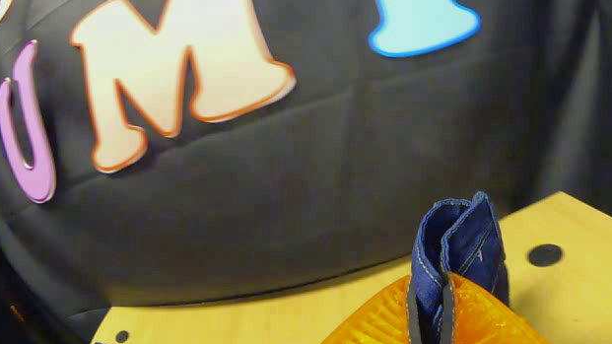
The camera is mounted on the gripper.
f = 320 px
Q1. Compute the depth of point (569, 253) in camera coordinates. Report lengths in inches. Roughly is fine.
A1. 13 in

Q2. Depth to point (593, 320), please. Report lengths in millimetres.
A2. 206 mm

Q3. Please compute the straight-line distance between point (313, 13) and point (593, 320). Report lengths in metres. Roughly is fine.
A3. 0.52 m

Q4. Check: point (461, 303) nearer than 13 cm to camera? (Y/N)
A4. Y

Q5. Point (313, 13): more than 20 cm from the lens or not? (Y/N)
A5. Y

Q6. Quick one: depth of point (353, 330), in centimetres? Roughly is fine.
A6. 9 cm

